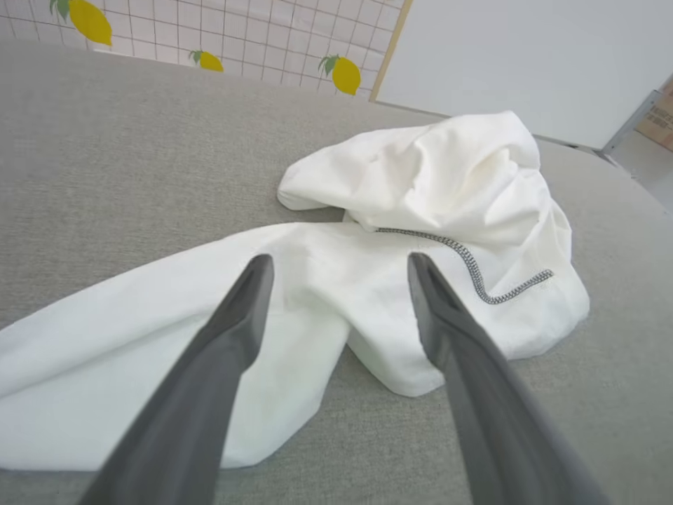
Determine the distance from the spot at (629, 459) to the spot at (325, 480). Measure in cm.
About 20.1 centimeters
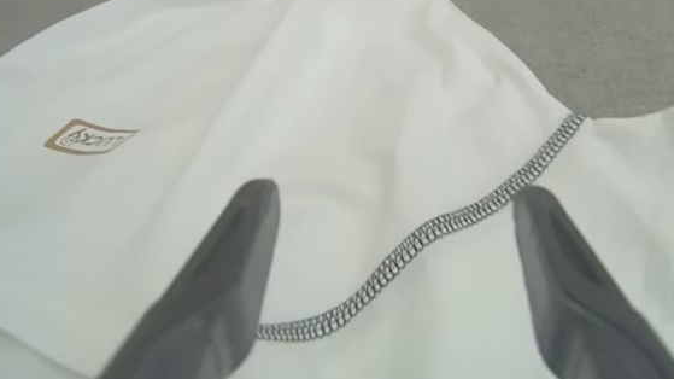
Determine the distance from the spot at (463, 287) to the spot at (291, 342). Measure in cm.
About 5.7 centimeters
